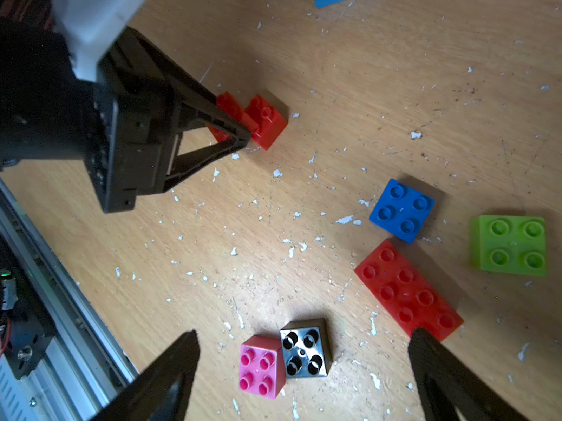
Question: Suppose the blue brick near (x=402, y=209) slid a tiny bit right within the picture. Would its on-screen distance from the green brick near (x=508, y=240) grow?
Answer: No

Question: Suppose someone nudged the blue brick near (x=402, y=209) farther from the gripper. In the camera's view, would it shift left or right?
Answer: Right

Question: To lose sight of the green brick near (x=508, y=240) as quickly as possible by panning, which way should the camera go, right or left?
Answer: Left

